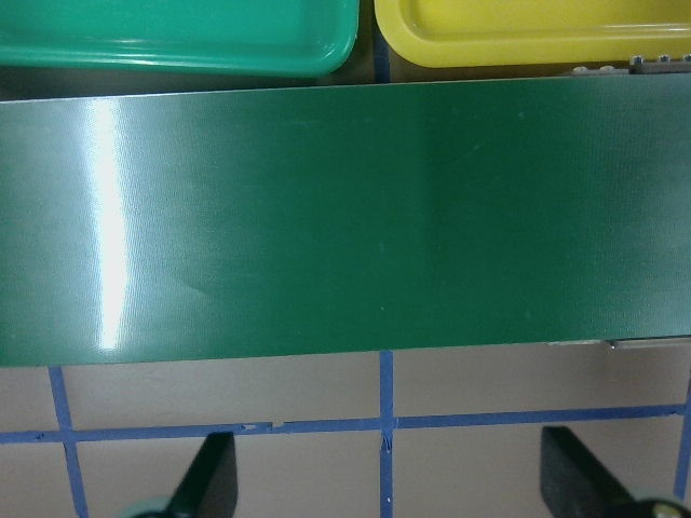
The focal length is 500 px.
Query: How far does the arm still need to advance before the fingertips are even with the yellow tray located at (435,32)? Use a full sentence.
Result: Depth-wise, along the approach, the yellow tray located at (435,32) lies in front of the fingers by 17.6 centimeters.
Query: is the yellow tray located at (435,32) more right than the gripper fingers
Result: Yes
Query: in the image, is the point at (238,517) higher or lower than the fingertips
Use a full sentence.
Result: In the image, the point at (238,517) appears lower than the fingertips.
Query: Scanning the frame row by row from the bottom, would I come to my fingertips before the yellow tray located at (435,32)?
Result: Yes.
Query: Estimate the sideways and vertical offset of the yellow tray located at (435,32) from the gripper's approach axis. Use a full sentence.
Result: The sideways and vertical offset from the gripper's axis to the yellow tray located at (435,32) is 4.3 centimeters right and 18.1 centimeters up.
